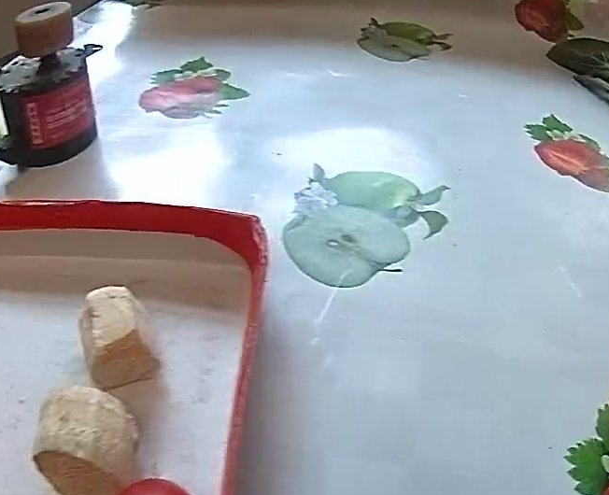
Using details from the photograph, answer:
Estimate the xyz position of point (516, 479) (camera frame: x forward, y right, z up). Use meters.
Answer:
(0.189, 0.078, -0.084)

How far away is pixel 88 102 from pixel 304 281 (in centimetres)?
18.5

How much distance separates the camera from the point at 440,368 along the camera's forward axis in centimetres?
22.5

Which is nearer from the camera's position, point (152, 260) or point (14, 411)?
point (14, 411)

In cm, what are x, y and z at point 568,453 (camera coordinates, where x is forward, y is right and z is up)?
(19.6, 10.2, -7.8)

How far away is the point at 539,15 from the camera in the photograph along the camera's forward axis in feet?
1.711

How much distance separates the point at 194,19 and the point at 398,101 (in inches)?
8.86

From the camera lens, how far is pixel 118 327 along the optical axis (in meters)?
0.198

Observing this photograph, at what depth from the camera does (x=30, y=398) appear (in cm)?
20.6

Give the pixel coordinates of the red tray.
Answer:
[241,358]

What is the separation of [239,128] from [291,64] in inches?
3.98

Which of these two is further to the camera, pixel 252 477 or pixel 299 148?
pixel 299 148

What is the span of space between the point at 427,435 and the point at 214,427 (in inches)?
3.13

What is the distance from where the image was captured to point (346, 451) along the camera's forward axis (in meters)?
0.197

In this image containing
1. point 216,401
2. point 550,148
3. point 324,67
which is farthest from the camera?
point 324,67

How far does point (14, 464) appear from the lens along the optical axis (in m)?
0.185

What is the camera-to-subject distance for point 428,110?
383 mm

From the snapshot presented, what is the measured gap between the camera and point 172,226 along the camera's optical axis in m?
0.251
